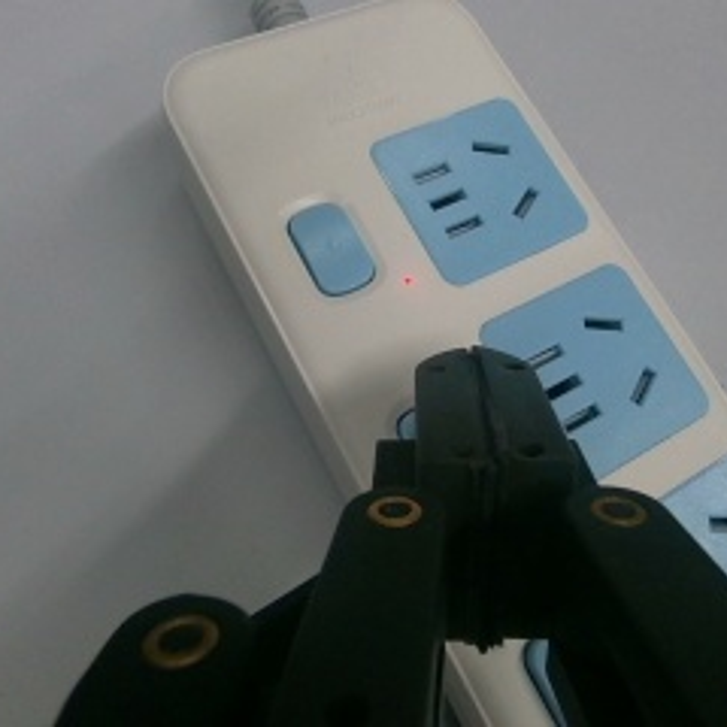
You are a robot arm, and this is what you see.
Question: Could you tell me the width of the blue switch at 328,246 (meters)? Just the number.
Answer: 0.012

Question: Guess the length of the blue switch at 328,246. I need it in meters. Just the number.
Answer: 0.018

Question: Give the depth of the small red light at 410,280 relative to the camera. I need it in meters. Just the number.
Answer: 0.120

